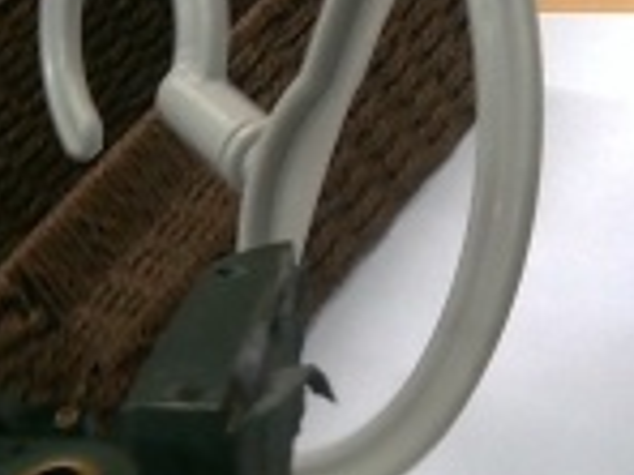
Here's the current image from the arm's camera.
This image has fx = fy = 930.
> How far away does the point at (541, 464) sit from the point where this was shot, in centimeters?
Approx. 29.4 cm.
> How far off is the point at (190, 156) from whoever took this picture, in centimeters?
Approx. 34.1 cm.
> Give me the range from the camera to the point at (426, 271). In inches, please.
Approx. 15.1 in.
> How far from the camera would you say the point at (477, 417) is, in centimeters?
Approx. 32.1 cm.
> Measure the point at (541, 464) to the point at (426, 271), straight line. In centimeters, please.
Approx. 11.0 cm.
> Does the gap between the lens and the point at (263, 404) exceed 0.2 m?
No.
